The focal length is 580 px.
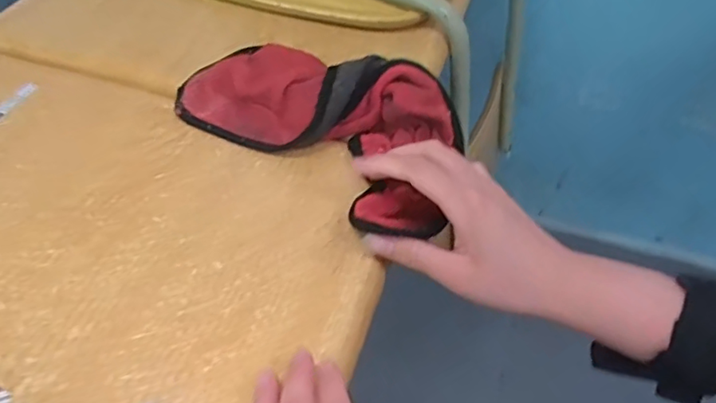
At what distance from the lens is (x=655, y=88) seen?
1007 millimetres

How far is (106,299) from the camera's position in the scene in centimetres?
34.1

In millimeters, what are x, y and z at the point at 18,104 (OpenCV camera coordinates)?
(-264, -75, 451)

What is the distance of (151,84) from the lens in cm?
47.4

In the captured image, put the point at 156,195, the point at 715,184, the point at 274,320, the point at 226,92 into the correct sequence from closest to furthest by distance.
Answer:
the point at 274,320 → the point at 156,195 → the point at 226,92 → the point at 715,184

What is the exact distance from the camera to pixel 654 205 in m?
1.149

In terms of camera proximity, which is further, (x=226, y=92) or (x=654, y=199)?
(x=654, y=199)

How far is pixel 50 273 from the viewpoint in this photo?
351mm

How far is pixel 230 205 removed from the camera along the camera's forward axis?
0.394 meters

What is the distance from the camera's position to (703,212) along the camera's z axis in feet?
3.663

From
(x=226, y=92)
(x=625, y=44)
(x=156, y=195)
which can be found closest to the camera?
(x=156, y=195)

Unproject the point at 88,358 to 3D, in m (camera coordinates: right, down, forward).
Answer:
(-0.146, 0.085, 0.314)

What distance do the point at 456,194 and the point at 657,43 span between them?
0.801 metres

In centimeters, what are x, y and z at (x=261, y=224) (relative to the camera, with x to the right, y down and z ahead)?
(-6.3, 1.5, 38.3)

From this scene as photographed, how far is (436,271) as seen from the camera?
0.341 metres

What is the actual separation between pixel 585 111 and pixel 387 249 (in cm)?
85.3

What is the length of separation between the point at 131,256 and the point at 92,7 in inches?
12.12

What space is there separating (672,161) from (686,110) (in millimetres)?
113

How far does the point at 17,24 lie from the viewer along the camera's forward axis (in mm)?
528

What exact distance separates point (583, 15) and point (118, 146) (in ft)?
2.619

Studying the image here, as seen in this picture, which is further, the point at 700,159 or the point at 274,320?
the point at 700,159

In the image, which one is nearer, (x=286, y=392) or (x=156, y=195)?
(x=286, y=392)

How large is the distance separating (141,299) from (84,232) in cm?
6.8
